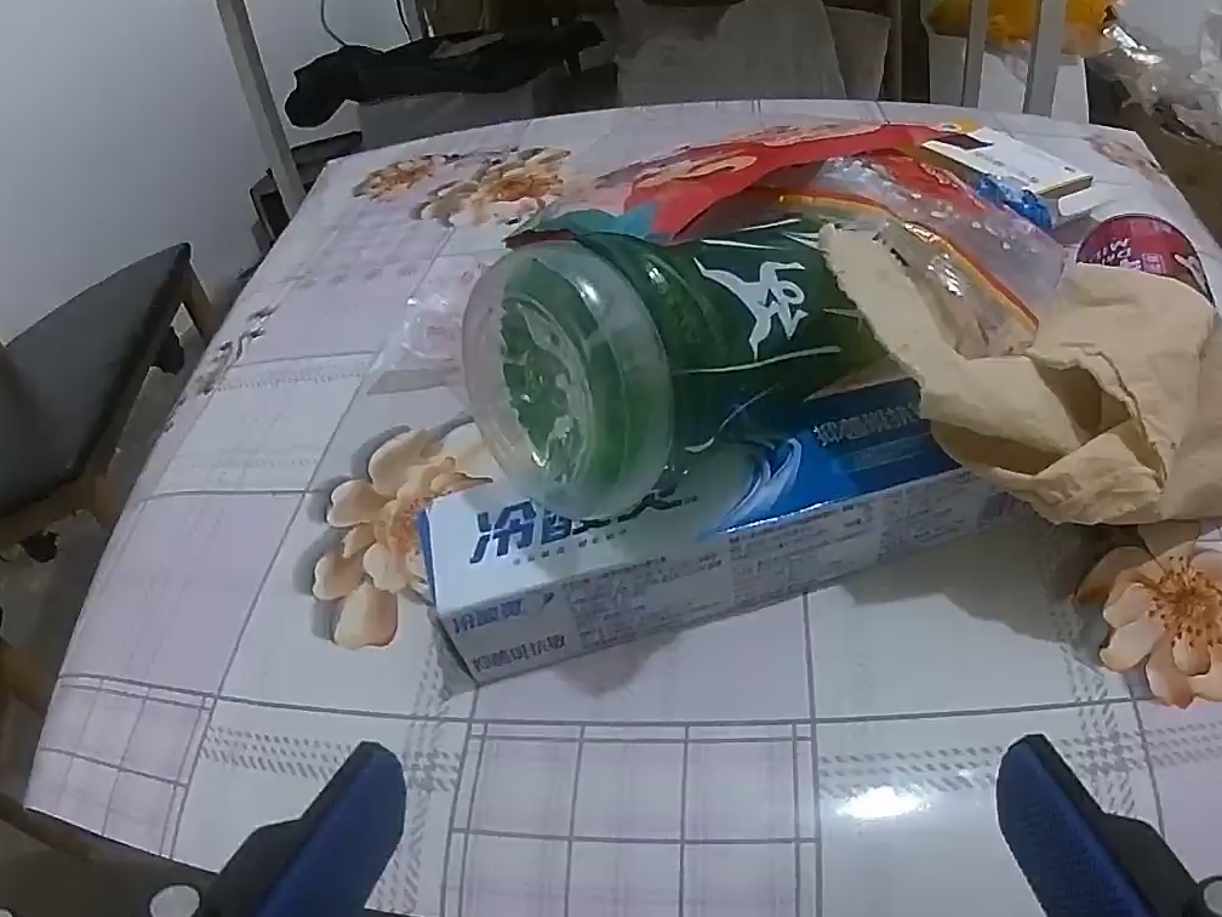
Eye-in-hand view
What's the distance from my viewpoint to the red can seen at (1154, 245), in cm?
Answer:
25.1 cm
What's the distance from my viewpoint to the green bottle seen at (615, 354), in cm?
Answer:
15.8 cm
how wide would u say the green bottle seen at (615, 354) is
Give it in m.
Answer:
0.058 m
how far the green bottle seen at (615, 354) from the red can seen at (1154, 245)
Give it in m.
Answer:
0.241 m
